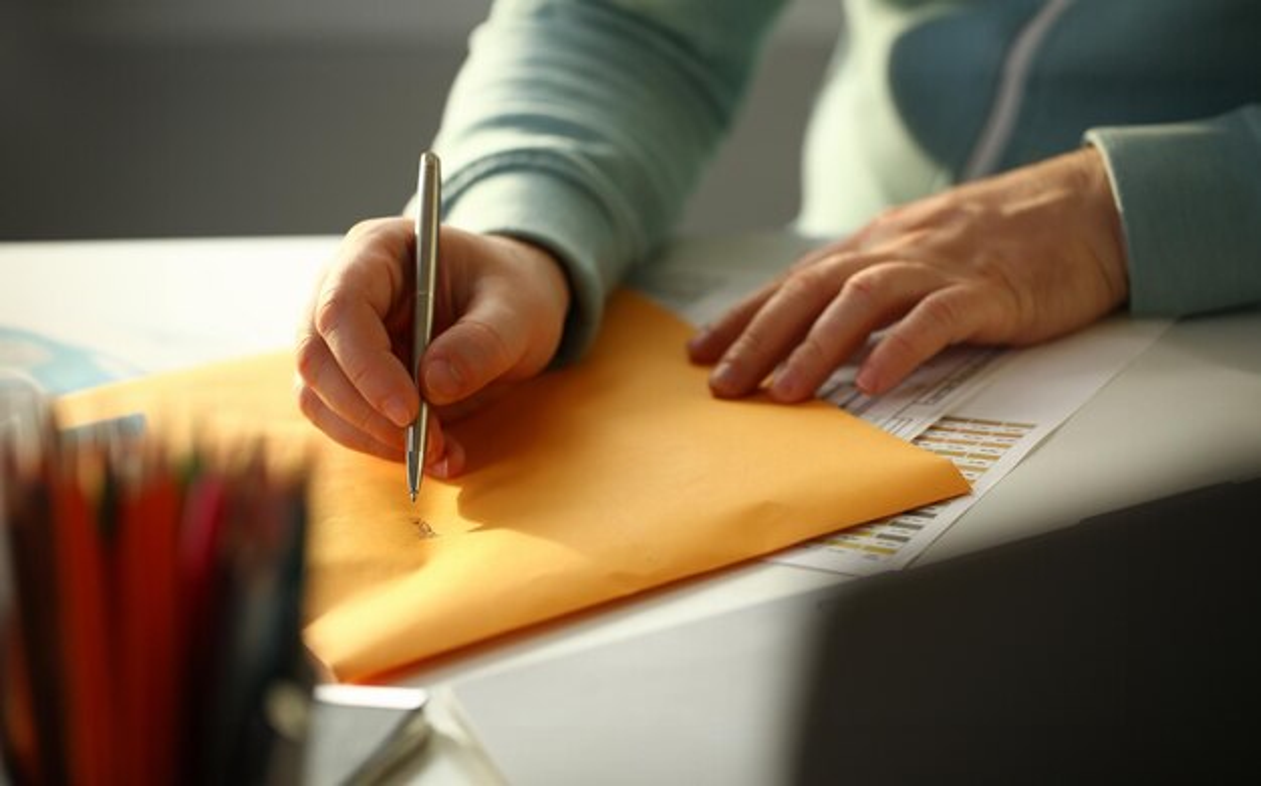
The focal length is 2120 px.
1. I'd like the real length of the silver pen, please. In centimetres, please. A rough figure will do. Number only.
14
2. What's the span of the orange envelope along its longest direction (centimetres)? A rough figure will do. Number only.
34
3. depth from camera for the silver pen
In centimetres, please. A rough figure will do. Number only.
85
